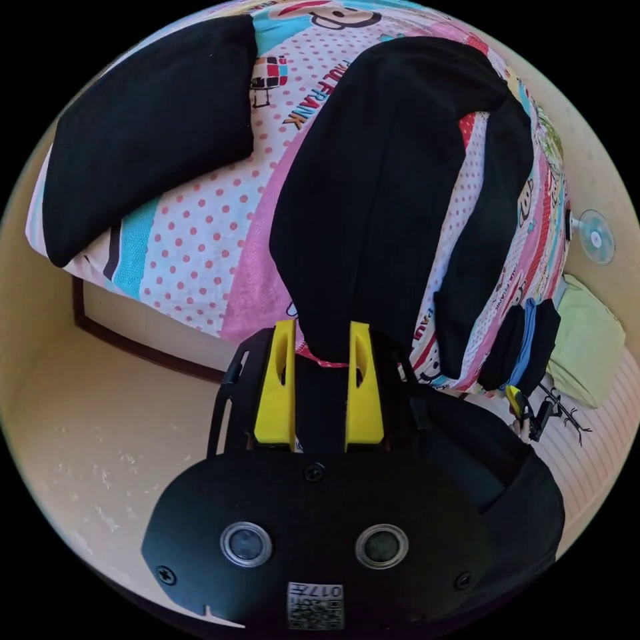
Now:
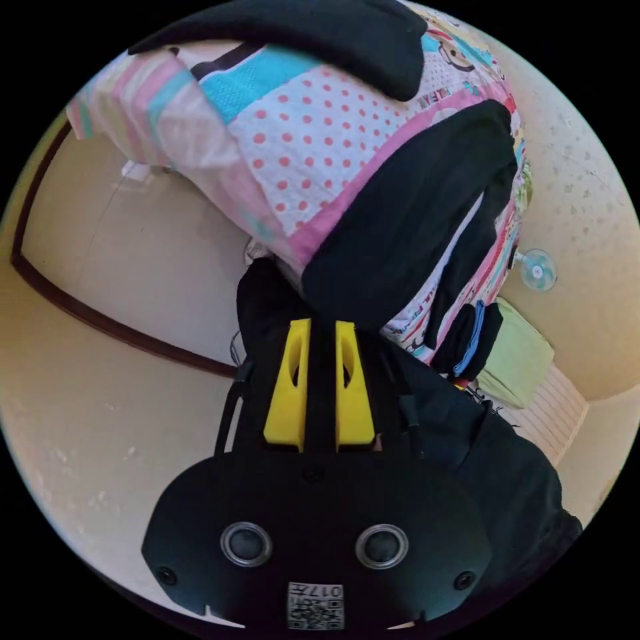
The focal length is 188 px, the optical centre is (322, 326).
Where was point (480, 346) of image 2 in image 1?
[533, 356]
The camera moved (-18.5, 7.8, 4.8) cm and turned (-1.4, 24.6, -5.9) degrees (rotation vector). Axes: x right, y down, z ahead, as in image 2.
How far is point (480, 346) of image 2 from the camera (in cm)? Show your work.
Match in image 1: (533, 356)
Lens distortion: too large to triangulate
Depth: about 66.1 cm
